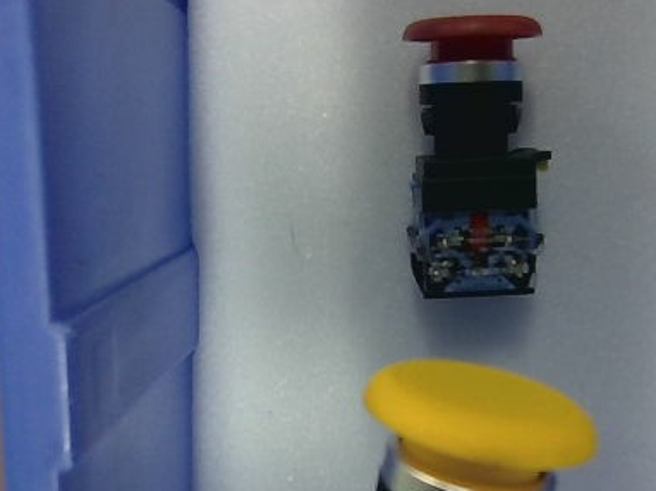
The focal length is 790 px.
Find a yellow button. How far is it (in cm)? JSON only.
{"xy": [488, 426], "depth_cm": 15.2}
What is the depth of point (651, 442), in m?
0.27
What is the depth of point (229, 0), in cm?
23.7
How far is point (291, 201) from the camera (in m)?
0.25
